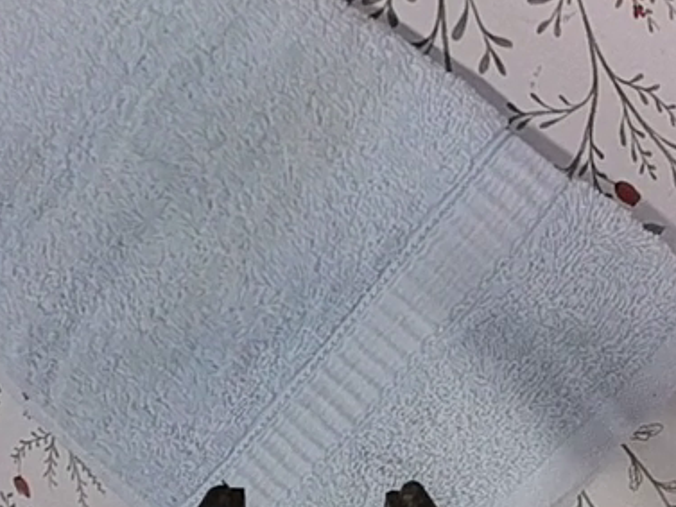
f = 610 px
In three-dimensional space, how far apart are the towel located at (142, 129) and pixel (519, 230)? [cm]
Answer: 11.7
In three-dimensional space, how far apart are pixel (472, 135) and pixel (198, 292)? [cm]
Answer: 9.3
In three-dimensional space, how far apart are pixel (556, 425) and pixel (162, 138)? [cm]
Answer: 14.8
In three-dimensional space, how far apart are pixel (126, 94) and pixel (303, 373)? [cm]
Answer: 10.3
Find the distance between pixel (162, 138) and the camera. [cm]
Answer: 18.1
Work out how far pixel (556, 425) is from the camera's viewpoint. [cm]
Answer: 17.0
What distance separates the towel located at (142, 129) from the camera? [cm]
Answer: 18.1
